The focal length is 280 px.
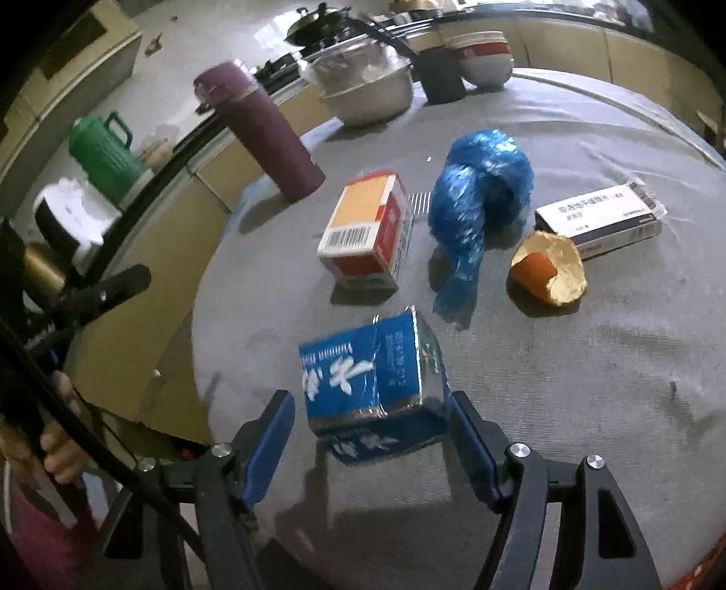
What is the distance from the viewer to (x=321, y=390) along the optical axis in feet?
0.43

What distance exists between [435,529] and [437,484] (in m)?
0.03

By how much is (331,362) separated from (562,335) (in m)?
0.13

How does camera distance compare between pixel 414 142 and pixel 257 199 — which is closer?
pixel 414 142

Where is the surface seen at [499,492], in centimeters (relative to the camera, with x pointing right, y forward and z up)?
(3.7, 6.1, -4.8)

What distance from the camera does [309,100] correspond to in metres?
0.55

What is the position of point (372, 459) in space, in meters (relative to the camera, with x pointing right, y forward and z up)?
(0.003, 0.139, -0.076)

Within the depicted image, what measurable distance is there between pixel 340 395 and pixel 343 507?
7.6cm

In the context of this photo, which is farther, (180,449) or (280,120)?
(180,449)

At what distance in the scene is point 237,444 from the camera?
0.08m

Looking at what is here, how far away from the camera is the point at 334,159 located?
370 millimetres

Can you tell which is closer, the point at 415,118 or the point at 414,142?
the point at 414,142

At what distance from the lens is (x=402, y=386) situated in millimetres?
117

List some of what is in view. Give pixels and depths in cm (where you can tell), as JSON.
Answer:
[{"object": "tabletop", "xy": [590, 386], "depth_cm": 11.2}, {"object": "orange-and-red box", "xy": [368, 227], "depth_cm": 17.2}, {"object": "flat white box", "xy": [599, 213]}, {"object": "dark cup", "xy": [440, 75]}, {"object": "steel bowl", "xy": [368, 91], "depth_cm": 32.4}, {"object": "maroon flask", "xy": [263, 132], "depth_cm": 25.7}]

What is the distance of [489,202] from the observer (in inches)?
5.78

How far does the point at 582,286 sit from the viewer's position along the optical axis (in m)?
0.12

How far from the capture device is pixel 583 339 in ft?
0.41

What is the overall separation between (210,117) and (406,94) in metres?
0.94
